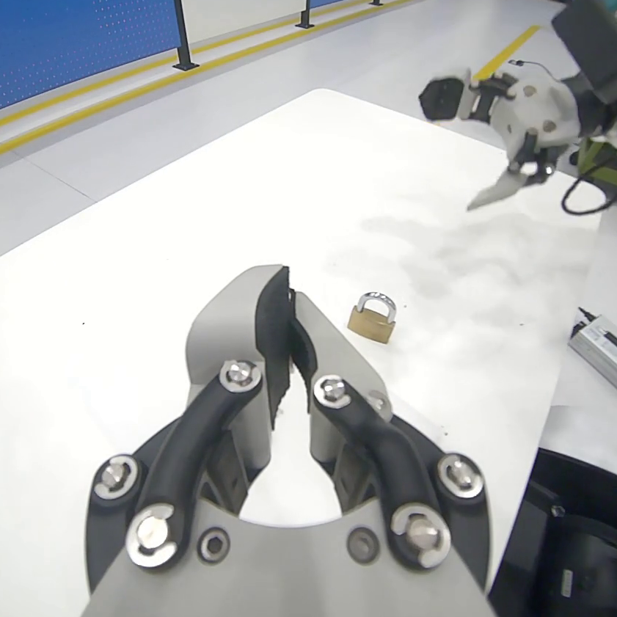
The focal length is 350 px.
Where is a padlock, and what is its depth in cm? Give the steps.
Position in the image: (373, 320)
Edge pixels: (353, 308), (395, 323)
Apparent size = sqrt((395 - 353)**2 + (323 - 308)**2) = 45 px
Physical size ~ 4.3 cm
Distance from the camera = focal length * physical size / apparent size = 350 * 4.3 / 45 = 33.4 cm
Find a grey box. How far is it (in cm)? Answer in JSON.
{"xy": [612, 354], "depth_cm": 110.5}
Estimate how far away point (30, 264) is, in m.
0.408
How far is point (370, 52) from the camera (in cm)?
271.7
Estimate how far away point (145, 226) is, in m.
0.459
